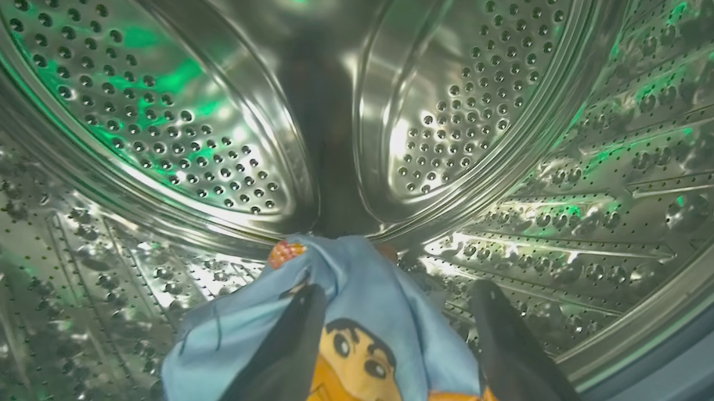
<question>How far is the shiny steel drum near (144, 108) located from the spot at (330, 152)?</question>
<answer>about 16.0 cm</answer>
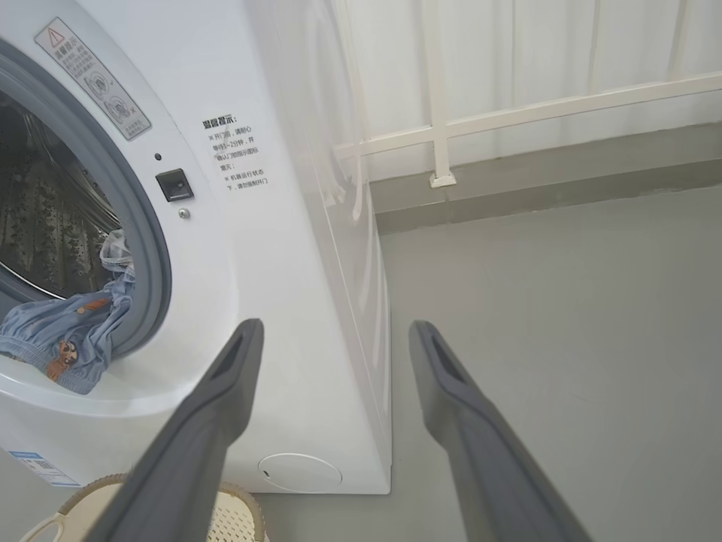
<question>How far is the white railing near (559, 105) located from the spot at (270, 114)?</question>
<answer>about 106.0 cm</answer>
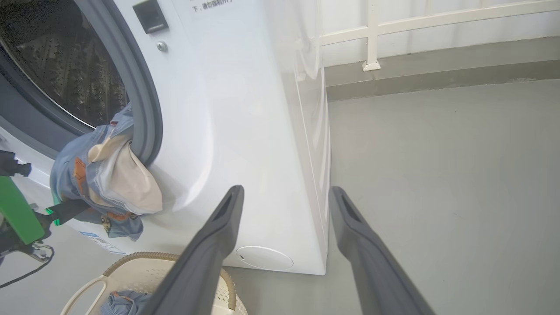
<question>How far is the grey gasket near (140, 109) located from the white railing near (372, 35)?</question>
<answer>about 97.3 cm</answer>
